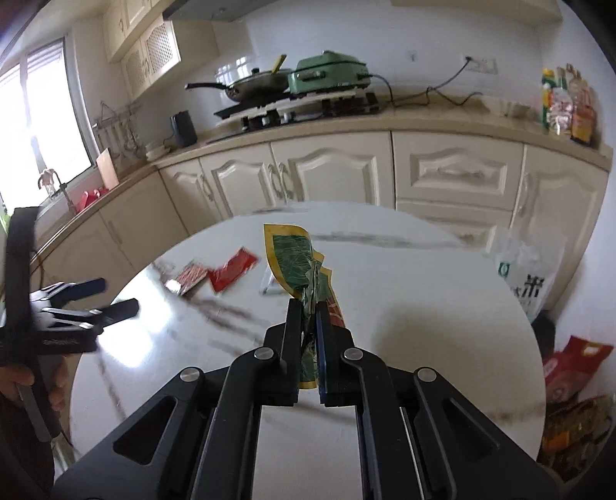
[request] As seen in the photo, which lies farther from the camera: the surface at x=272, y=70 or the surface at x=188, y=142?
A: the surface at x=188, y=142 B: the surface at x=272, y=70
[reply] A: the surface at x=188, y=142
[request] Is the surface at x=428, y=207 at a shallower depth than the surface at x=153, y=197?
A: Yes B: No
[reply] A: Yes
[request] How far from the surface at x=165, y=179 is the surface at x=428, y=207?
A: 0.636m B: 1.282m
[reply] B: 1.282m
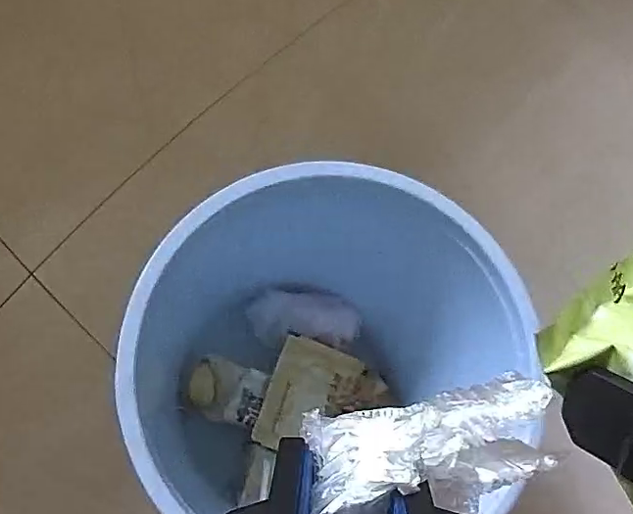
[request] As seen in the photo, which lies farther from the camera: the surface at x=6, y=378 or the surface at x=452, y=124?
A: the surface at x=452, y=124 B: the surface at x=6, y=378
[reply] A: the surface at x=452, y=124
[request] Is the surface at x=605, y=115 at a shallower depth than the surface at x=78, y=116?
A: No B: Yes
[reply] A: No
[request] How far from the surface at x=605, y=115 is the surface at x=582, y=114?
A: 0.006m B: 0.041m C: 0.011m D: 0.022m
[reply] B: 0.041m
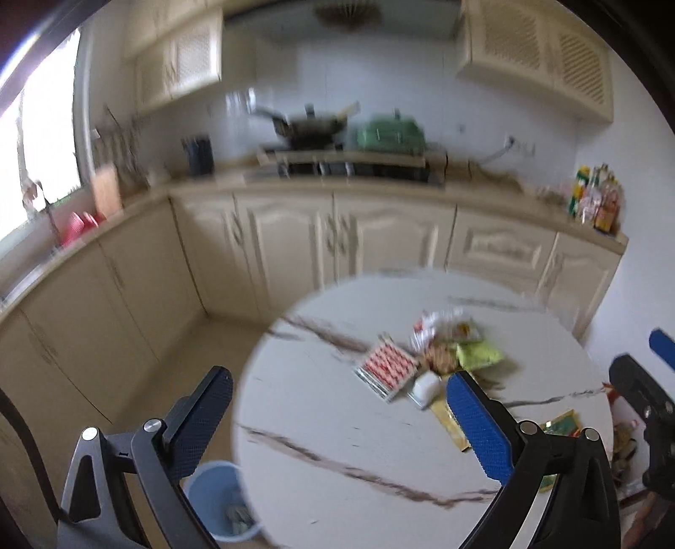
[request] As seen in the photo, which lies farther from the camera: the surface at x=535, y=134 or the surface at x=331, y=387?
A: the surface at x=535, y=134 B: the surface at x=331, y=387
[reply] A: the surface at x=535, y=134
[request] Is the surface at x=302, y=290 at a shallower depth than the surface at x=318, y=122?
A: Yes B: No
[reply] B: No
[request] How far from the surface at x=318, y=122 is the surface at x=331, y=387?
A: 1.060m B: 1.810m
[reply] A: 1.060m
